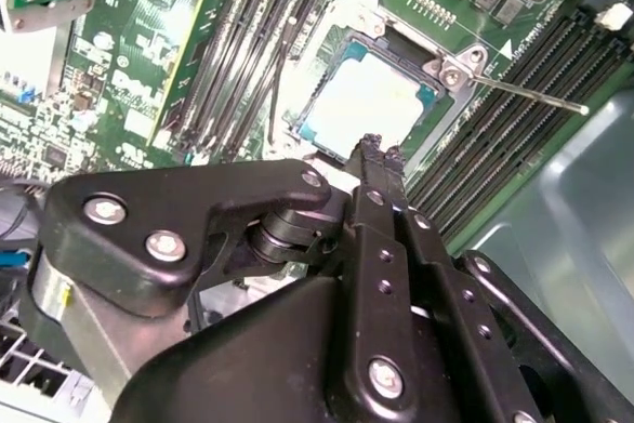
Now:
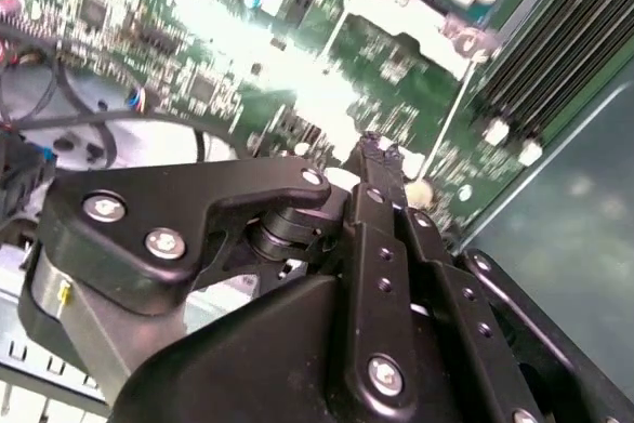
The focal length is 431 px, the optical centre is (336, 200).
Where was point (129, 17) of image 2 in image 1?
[86, 160]
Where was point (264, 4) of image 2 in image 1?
hidden
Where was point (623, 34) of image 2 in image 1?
[496, 184]
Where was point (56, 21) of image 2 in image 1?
[25, 161]
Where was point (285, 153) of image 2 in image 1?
hidden
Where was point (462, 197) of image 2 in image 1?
hidden
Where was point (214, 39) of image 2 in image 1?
hidden
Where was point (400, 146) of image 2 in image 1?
hidden
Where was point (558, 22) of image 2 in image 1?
[441, 175]
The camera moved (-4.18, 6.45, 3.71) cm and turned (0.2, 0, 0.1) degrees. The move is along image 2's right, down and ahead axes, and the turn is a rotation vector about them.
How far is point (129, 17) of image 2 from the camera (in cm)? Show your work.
In image 1: (86, 160)
Lens distortion: small
With the camera's turn undone = (86, 160) rotated by (-0.2, 0, -0.1) degrees = (86, 162)
Disparity in y = 162 - 17 = 145 px
Pixels from centre = 162 - 200 = -38 px
Depth = (focal length * move down - pixels from centre * move ahead) / disparity = (431 * 6.45 - (-38) * 3.71) / 145 = (2779.95 - (-140.98)) / 145 = 2920.93 / 145 = 20.1 cm
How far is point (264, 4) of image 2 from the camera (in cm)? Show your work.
In image 1: hidden, so can't triangulate
Depth: about 17.4 cm
